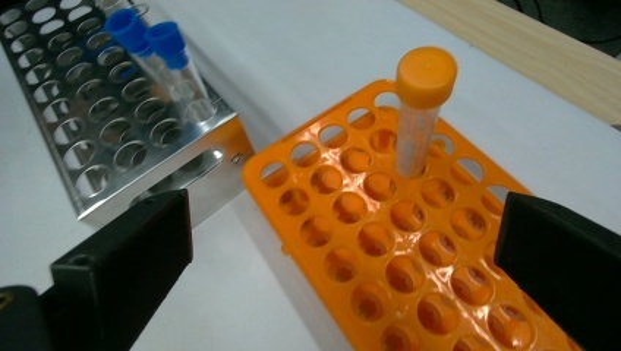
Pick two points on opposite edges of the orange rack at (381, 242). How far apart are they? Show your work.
Physical size ≈ 12.3 cm
Opposite edges: (327, 306), (522, 186)
Size in the image = √((522 − 327)² + (306 − 186)²) = 229 px
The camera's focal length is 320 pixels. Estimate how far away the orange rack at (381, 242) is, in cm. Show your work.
Depth = focal length × physical size ÷ size in the image = 320 × 12.3 ÷ 229 = 17.2 cm
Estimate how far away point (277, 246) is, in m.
0.222
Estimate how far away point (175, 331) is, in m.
0.203
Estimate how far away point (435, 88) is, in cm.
10.8
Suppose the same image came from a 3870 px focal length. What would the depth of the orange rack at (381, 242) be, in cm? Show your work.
Depth = focal length × physical size ÷ size in the image = 3870 × 12.3 ÷ 229 = 207.9 cm
